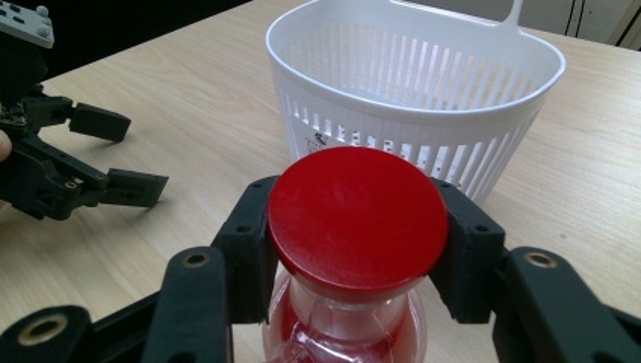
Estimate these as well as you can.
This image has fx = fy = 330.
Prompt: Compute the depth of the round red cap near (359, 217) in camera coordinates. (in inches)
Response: 2.9 inches.

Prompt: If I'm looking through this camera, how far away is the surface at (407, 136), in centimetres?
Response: 14.3 centimetres.

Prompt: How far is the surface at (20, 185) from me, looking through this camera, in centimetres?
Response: 17.0 centimetres.

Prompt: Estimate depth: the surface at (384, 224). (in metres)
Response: 0.072 metres.

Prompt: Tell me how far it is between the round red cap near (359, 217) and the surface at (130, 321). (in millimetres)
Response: 50 millimetres.

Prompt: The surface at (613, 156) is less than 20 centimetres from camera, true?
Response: No.

